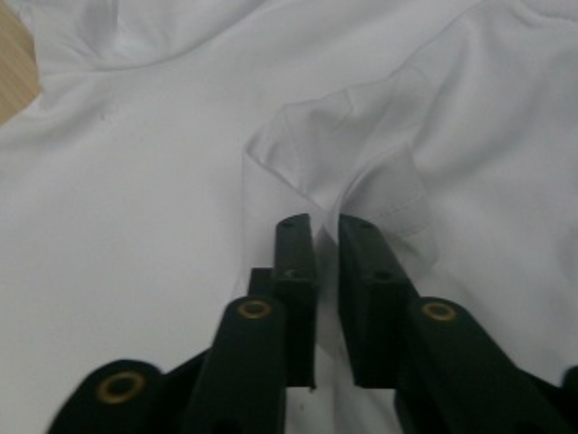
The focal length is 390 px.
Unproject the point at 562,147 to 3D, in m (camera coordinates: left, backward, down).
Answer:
(-0.090, -0.130, -0.023)

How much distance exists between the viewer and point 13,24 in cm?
17.9

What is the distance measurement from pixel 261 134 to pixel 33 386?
0.12m

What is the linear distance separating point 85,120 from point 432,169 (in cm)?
13.6

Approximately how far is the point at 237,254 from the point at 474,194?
74 millimetres

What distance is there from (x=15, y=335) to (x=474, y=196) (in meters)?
0.16

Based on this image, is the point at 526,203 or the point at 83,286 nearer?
the point at 526,203

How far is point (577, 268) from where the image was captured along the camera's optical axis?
0.386 feet

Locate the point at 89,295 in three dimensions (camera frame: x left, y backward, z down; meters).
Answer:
(0.073, -0.141, 0.029)

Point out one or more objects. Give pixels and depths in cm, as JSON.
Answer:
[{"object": "shirt", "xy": [127, 225], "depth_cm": 14.6}]

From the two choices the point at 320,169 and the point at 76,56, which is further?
the point at 76,56

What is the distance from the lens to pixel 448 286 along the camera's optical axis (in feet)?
0.34

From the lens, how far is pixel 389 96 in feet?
0.43

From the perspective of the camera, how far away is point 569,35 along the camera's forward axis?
0.14 metres

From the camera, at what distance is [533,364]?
0.311ft

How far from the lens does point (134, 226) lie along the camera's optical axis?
145 millimetres

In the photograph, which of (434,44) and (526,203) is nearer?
(526,203)

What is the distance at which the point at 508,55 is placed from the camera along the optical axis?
5.49 inches
